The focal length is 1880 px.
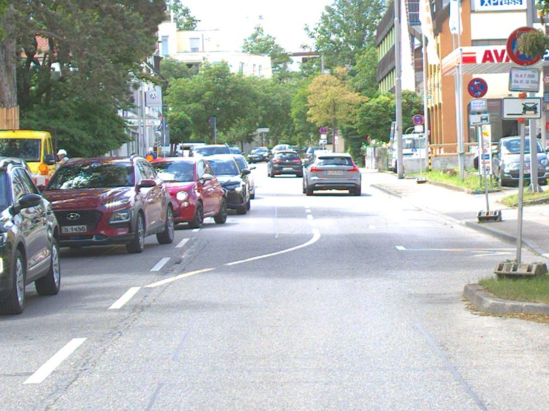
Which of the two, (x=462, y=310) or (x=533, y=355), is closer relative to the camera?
(x=533, y=355)

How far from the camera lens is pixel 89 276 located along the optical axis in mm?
23456

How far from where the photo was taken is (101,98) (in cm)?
7726

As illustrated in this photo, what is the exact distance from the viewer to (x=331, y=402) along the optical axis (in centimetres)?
1128

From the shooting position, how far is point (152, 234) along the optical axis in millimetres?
29675

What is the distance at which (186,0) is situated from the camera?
50764mm

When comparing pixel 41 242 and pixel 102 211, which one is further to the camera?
pixel 102 211

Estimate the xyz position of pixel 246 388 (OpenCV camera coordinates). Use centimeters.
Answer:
(-18, 115, 1185)

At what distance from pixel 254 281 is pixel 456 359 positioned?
861 cm

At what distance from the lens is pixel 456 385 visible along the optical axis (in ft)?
39.7

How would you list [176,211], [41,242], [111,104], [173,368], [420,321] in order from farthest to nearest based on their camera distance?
[111,104]
[176,211]
[41,242]
[420,321]
[173,368]

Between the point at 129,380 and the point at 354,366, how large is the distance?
1712 millimetres

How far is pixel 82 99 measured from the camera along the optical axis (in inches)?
2996

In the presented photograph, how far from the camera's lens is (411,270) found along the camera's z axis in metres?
23.9

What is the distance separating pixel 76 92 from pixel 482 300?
198 feet

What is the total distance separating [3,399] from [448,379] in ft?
9.63

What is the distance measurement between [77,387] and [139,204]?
17308 mm

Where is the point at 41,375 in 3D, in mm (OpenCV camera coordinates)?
(-1569, 1138, 12703)

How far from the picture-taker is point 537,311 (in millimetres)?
16809

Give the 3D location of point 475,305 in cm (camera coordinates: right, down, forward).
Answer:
(196, 97, 1827)

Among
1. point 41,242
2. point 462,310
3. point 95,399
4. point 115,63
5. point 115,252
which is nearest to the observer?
point 95,399

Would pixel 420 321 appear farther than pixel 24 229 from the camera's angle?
No

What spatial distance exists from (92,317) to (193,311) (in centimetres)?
103
